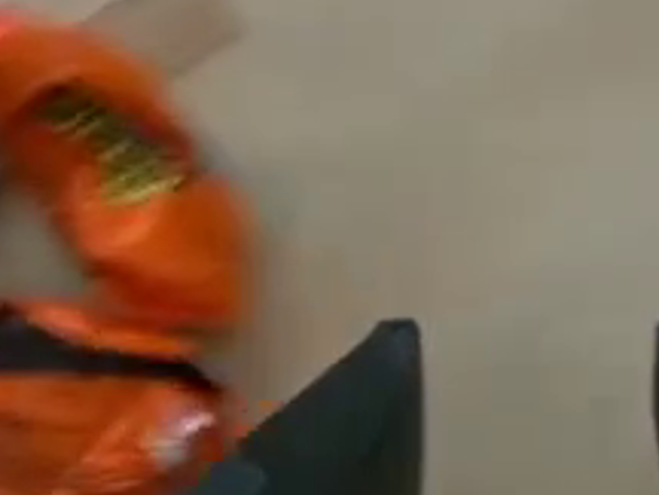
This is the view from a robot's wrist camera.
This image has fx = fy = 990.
1. How far away from the viewer does the point at (172, 224) sit? Round it.
That's 18 centimetres.
2. What depth would a depth sensor at the camera report for the point at (474, 377)? Round it.
Looks like 18 centimetres.
3. What distance separates the point at (425, 87) from the camera? Round it.
Close to 19 centimetres.
4. If you measured straight from the point at (474, 377) to the point at (611, 490) with a ruler, what would you get? Round it.
My estimate is 3 centimetres.
5. Quick one: depth of the point at (547, 395)? Round it.
About 17 centimetres.
6. How far back from the lens is the point at (611, 490)? Round it.
I'd say 17 centimetres.
7. the depth at the point at (535, 132)? Round it.
It's roughly 18 centimetres from the lens.
8. Compute the norm of the vector from the point at (614, 90) to the point at (425, 87). Round it.
4 centimetres or so.
